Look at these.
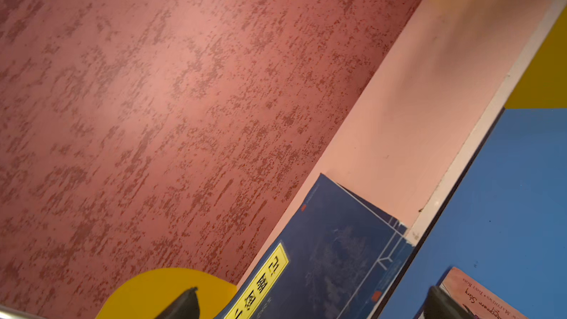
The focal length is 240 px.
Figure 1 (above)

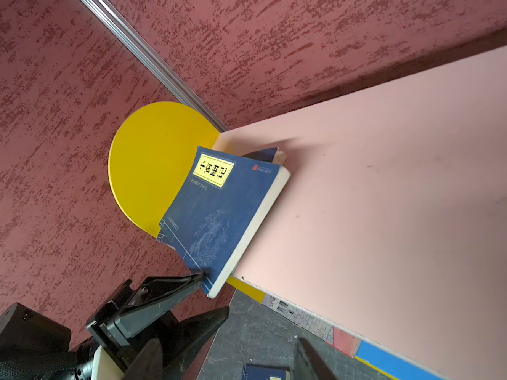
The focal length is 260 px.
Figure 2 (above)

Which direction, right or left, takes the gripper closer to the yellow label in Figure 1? Left
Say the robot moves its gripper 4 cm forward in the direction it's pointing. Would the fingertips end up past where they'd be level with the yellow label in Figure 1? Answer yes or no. No
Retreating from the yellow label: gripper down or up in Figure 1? Up
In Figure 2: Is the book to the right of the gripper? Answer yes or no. Yes
